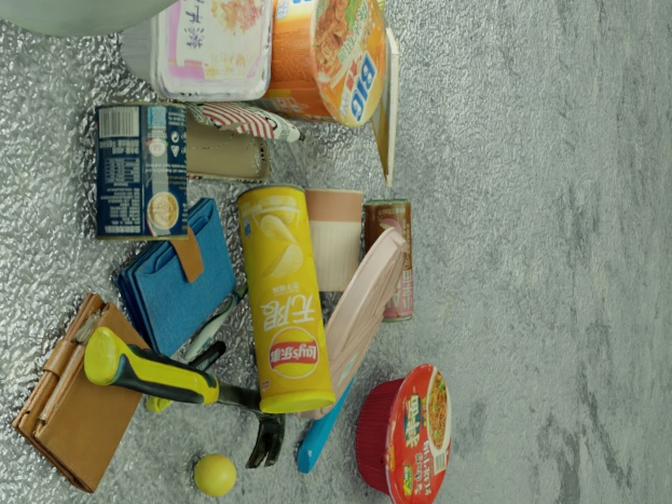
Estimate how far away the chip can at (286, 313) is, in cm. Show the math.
Edges: (272, 184), (299, 413)
Real size across the view ≈ 22.1 cm
Apparent size = √((299 - 272)² + (413 - 184)²) = 231 px
Focal length ≈ 990 px
Distance = focal length × real size / apparent size = 990 × 22.1 / 231 = 94.7 cm
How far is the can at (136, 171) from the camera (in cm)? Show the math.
Edges: (139, 103), (139, 239)
Real size across the view ≈ 11.1 cm
Apparent size = 239 - 103 = 136 px
Distance = focal length × real size / apparent size = 990 × 11.1 / 136 = 80.8 cm
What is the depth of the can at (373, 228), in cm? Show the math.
Edges: (386, 199), (391, 321)
Real size across the view ≈ 14.9 cm
Apparent size = √((391 - 386)² + (321 - 199)²) = 122 px
Distance = focal length × real size / apparent size = 990 × 14.9 / 122 = 120.9 cm
